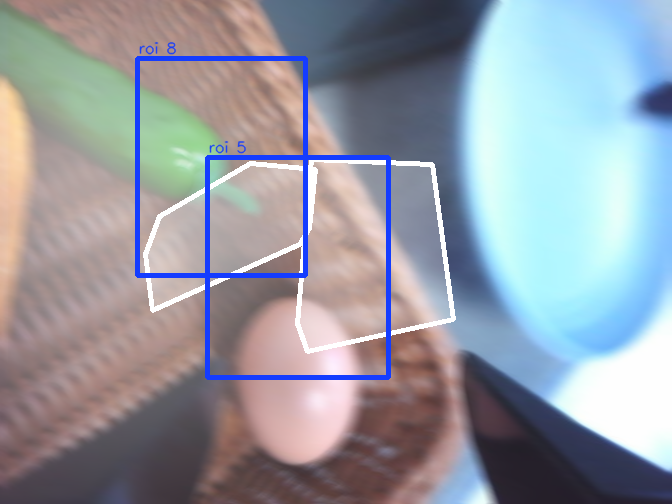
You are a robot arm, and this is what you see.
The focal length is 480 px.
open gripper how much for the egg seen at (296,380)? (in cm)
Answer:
I'd say 4.5 cm.
